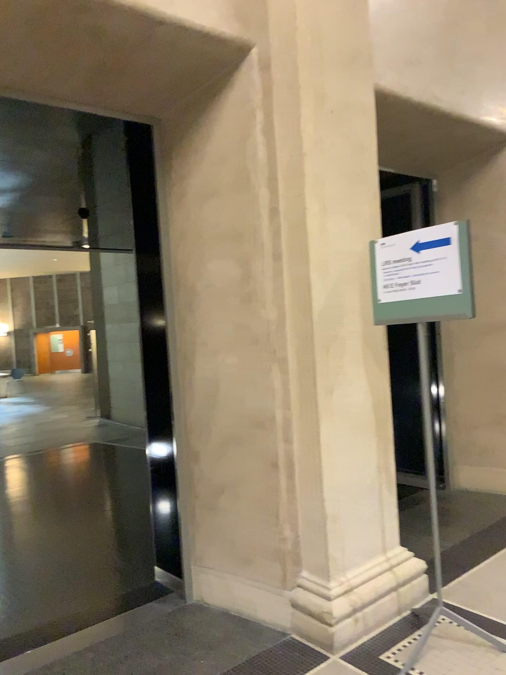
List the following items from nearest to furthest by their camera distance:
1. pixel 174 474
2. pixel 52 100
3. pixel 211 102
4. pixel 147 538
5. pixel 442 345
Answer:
pixel 52 100 < pixel 211 102 < pixel 174 474 < pixel 147 538 < pixel 442 345

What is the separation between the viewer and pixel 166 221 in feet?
9.73

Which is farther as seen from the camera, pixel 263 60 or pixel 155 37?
pixel 263 60

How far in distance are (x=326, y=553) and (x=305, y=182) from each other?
1702 mm

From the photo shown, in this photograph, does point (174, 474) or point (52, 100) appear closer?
point (52, 100)

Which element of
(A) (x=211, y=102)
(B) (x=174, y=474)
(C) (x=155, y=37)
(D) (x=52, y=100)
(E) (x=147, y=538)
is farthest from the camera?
(E) (x=147, y=538)

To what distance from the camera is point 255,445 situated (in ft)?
8.86

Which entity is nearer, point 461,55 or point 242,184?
point 242,184

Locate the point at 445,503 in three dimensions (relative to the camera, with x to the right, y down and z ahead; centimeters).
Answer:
(145, 128, 427)

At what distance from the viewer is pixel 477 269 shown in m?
4.38

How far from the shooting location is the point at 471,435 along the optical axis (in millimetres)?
4500

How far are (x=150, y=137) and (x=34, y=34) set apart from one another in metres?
0.84

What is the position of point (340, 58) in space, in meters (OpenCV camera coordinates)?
(0.41, -1.33, 2.70)

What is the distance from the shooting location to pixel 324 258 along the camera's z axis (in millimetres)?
2602

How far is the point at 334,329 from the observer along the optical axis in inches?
104

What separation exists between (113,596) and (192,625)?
0.56 meters

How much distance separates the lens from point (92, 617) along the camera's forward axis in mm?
2895

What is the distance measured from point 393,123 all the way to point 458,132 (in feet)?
1.95

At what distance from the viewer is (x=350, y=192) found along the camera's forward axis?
272cm

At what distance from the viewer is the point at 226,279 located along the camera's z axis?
2.76 m

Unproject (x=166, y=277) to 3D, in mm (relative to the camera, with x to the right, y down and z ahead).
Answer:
(-467, -311, 2986)

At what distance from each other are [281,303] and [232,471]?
882 millimetres

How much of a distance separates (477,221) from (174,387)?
287 cm
